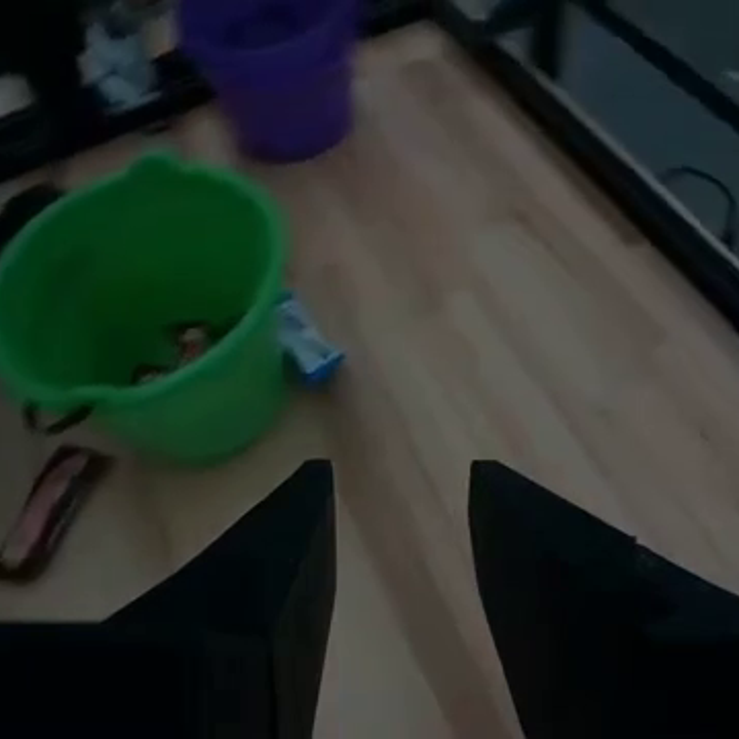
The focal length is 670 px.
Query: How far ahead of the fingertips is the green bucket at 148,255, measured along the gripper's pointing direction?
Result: 333mm forward.
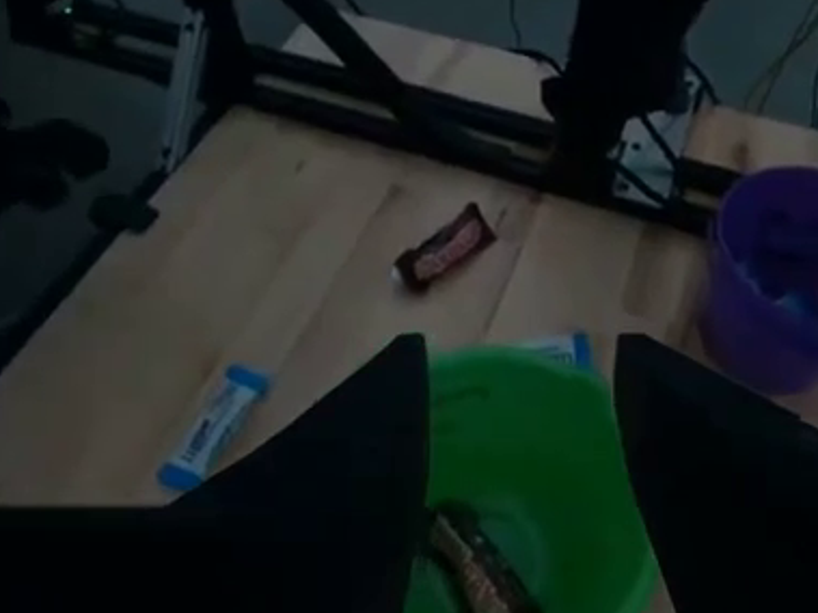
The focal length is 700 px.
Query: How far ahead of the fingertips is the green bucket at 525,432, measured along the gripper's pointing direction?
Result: 266mm forward.
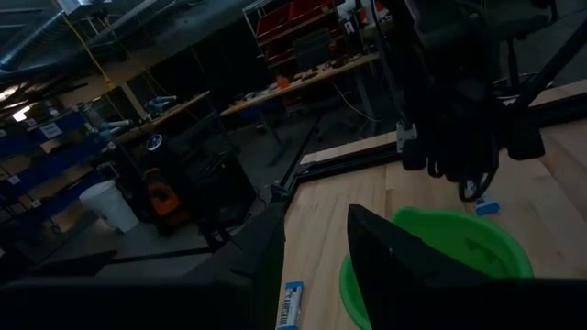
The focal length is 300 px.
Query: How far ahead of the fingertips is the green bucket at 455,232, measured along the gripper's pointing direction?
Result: 185mm forward.
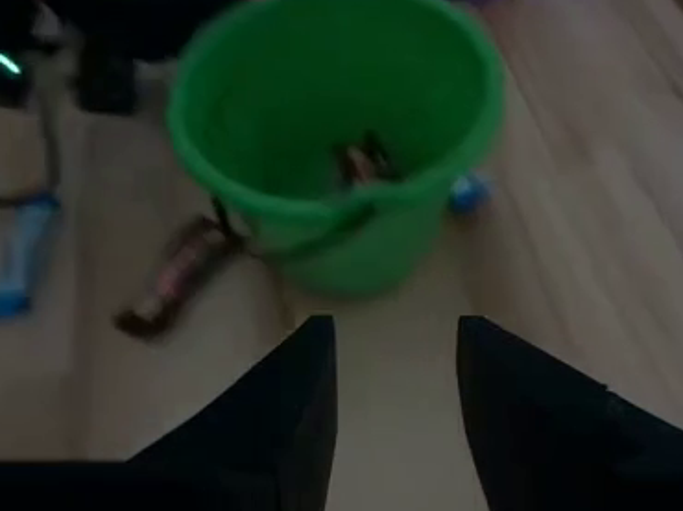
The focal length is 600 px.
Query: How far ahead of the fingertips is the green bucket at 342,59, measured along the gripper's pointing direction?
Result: 319mm forward.
